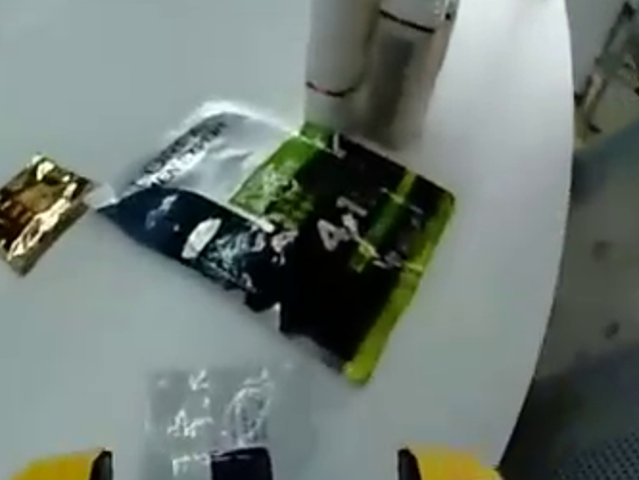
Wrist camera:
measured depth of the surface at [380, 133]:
227 millimeters
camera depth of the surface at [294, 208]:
194 millimeters
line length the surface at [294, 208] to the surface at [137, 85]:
156 millimeters
